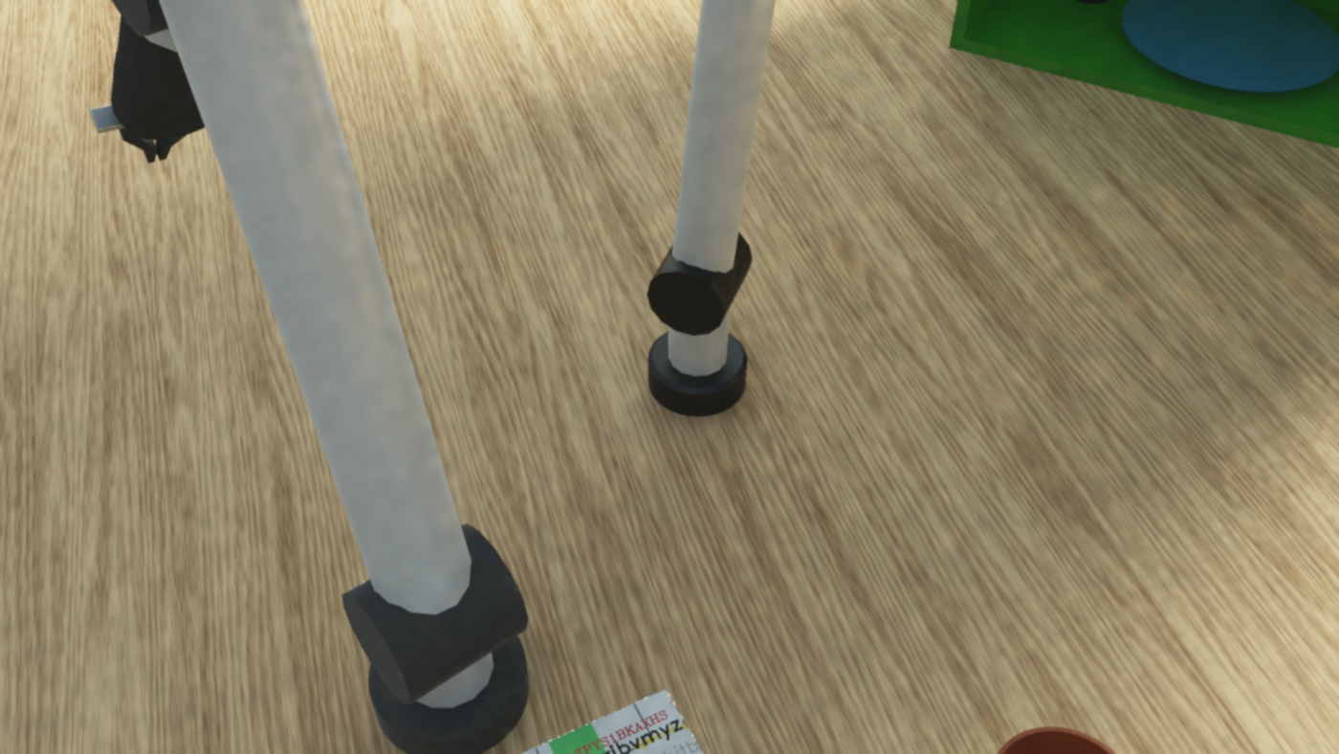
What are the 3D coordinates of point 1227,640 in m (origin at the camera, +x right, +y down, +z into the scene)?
(0.408, 0.193, 0.946)

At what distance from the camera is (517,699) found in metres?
0.875

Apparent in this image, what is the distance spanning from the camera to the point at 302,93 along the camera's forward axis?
0.613 metres

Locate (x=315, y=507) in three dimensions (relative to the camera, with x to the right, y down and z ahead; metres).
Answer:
(-0.281, 0.104, 1.027)

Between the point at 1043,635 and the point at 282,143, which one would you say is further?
the point at 1043,635

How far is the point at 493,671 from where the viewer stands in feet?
2.897

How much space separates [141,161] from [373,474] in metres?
0.781

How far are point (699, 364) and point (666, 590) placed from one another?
0.201 meters

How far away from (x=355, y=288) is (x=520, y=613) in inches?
10.35

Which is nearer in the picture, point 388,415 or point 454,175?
point 388,415

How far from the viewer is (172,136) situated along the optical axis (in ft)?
2.646

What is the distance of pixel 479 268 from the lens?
1234mm

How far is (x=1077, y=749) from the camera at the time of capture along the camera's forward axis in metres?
0.803

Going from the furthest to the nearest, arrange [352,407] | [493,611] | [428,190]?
[428,190] → [493,611] → [352,407]

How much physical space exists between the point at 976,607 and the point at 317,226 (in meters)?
0.573

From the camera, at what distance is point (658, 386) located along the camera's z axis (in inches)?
42.95

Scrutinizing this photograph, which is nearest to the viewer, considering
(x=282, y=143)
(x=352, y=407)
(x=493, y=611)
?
(x=282, y=143)

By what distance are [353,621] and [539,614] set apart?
0.537 feet

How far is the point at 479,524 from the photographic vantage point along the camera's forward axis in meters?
1.016

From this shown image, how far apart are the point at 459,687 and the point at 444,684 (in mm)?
13

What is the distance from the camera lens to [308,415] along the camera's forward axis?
1.097 metres

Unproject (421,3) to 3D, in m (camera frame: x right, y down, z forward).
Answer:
(-0.304, -0.457, 1.584)
